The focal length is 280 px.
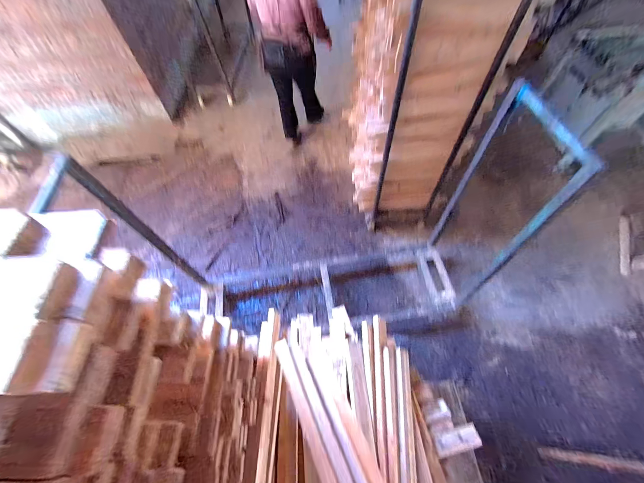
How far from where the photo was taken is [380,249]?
6.679 ft

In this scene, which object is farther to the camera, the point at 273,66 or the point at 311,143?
the point at 311,143

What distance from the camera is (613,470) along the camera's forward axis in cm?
136.8

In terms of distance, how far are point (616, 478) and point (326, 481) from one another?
1.917 meters

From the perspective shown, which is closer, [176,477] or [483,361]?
[176,477]

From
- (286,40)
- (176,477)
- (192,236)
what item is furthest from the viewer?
(192,236)

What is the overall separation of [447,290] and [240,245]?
4.911 feet

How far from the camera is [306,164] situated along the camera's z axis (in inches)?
101.37

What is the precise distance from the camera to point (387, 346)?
910 mm

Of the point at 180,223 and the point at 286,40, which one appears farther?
the point at 180,223

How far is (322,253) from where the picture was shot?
6.835ft

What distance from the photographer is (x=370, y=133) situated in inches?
58.90

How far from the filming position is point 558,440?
146.0 cm

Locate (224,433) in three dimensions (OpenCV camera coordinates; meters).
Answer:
(-0.196, 0.388, 0.559)

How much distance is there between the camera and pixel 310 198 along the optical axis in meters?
2.341

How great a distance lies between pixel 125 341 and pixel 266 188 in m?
2.220

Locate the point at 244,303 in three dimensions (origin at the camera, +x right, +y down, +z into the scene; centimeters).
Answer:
(-53.8, 42.9, 192.8)

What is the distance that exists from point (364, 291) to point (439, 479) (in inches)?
47.08

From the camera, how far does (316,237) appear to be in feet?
7.148

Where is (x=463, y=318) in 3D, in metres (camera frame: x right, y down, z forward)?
(0.887, 0.478, 1.731)

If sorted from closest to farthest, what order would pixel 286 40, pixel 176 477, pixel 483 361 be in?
pixel 176 477
pixel 483 361
pixel 286 40

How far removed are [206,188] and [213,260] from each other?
2.471ft

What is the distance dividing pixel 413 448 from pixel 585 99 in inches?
103.29
